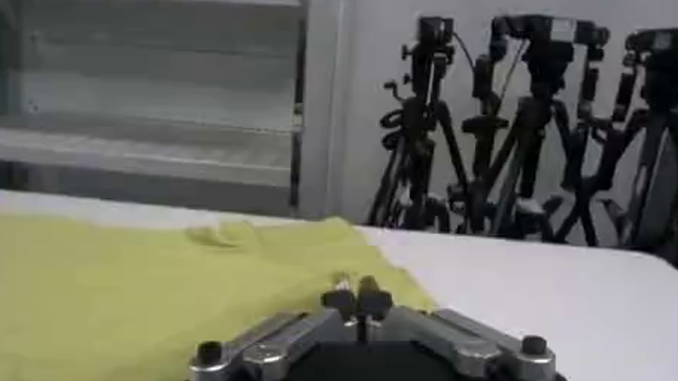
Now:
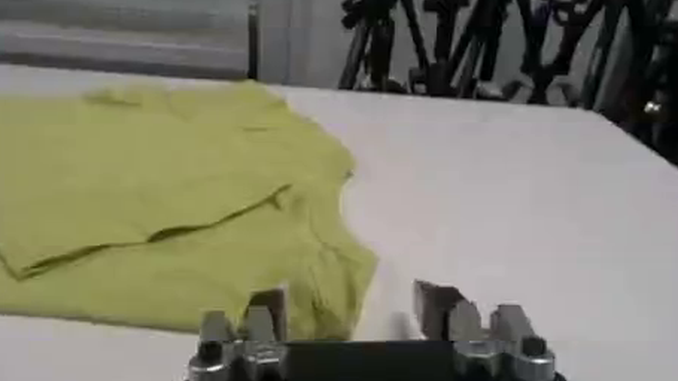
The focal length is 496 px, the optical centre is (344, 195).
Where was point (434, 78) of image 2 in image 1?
[473, 195]
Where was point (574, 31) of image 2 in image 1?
[614, 148]
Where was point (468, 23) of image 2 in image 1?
[506, 142]
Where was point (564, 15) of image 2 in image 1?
[602, 134]
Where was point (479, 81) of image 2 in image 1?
[518, 198]
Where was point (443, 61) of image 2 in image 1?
[481, 179]
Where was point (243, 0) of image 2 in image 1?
[287, 119]
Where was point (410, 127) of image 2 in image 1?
[463, 276]
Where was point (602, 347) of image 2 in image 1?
out of view
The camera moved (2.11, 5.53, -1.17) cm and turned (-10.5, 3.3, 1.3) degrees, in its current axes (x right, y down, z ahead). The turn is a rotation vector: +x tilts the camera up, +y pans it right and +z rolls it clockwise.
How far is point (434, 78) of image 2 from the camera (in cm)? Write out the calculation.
Match in image 1: (473, 195)
Lens distortion: small
Corrected for the turn = (473, 195) rotated by (10.5, -3.3, -1.3) degrees = (444, 101)
Disparity in y = 101 - 78 = 23 px
Pixels from centre = 101 - 195 = -94 px
Depth = (focal length · move down - pixels from centre · move ahead) / disparity = (496 · 5.53 - (-94) · (-1.17)) / 23 = (2742.88 - 109.98) / 23 = 2632.9 / 23 = 114.5 cm
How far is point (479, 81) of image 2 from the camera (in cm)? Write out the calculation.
Match in image 1: (518, 198)
Lens distortion: small
Corrected for the turn = (518, 198) rotated by (10.5, -3.3, -1.3) degrees = (488, 103)
Disparity in y = 103 - 81 = 22 px
Pixels from centre = 103 - 195 = -92 px
Depth = (focal length · move down - pixels from centre · move ahead) / disparity = (496 · 5.53 - (-92) · (-1.17)) / 22 = (2742.88 - 107.64) / 22 = 2635.24 / 22 = 119.8 cm
